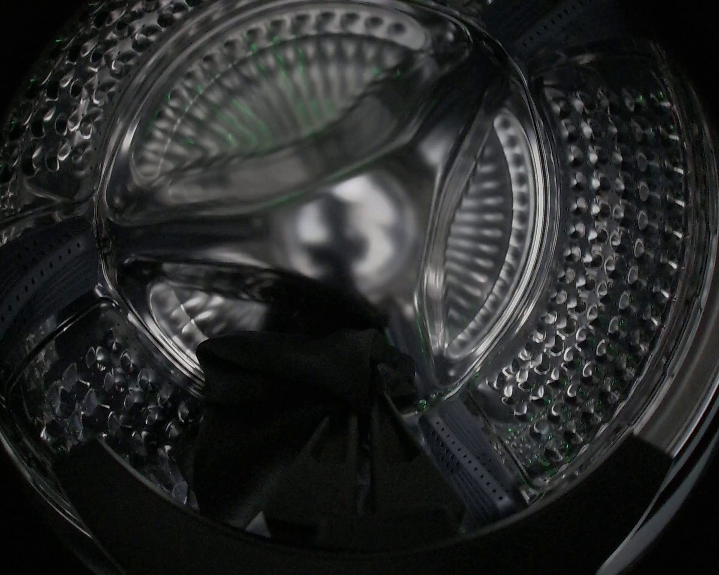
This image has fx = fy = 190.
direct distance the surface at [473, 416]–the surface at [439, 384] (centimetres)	6.3
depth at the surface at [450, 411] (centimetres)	21.0
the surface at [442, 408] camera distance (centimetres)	21.6
